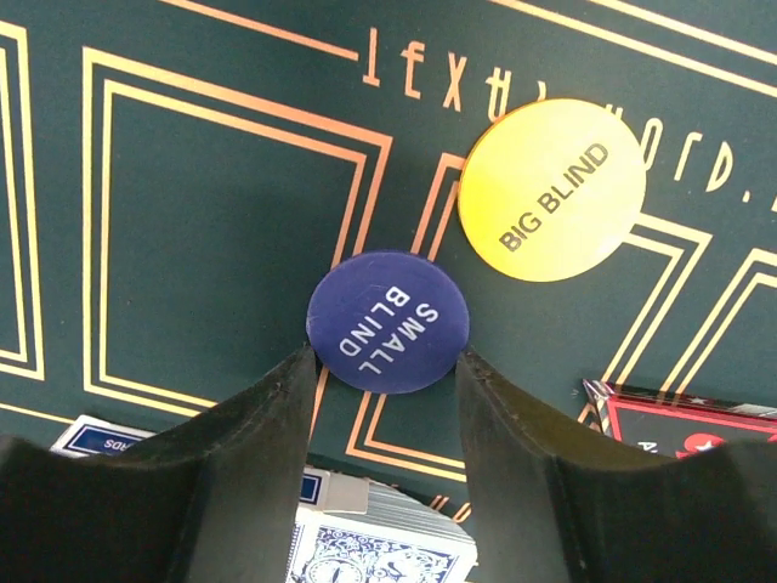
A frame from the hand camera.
If you crop this photo a little at a time from the top edge, which of the purple disc at (386, 321) or the yellow disc at (553, 187) gets cut off first? -> the yellow disc
Cropping slivers off the image's upper edge, which object is lost sooner, the purple disc at (386, 321) or the yellow disc at (553, 187)? -> the yellow disc
Which vertical edge of the frame is the closest one to the yellow disc at (553, 187), right or left? -> right
If this image were projected onto a thin translucent screen, which side of the purple disc at (386, 321) would the yellow disc at (553, 187) seem to be on, left or right, to someone standing behind the screen? -> left
